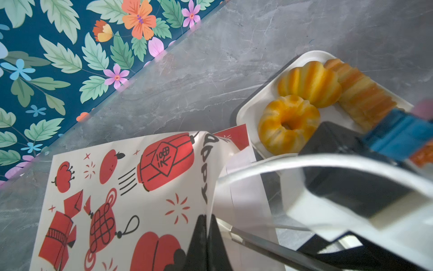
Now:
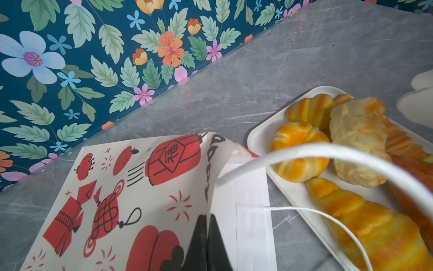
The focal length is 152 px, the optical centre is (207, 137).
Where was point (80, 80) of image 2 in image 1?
[34, 70]
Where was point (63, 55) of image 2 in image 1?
[1, 40]
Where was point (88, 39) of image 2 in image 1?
[29, 14]
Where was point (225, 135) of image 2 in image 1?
[213, 115]
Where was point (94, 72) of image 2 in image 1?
[49, 56]
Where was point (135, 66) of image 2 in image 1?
[100, 44]
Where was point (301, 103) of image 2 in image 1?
[291, 74]
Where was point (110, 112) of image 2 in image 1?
[82, 101]
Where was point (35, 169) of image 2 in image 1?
[11, 174]
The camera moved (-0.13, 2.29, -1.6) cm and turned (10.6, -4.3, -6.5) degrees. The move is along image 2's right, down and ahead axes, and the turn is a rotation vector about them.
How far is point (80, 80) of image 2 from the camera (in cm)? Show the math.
Match in image 1: (34, 70)
Lens distortion: small
Corrected for the turn = (34, 70) rotated by (-10.6, 4.3, 6.5) degrees = (74, 89)
Shift in y = 89 - 80 = 9 px, too small to triangulate
Depth by eye ≈ 34.2 cm
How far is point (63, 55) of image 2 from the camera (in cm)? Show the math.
Match in image 1: (1, 40)
Lens distortion: small, but non-square pixels can throw off triangulation
Depth by eye ≈ 30.2 cm
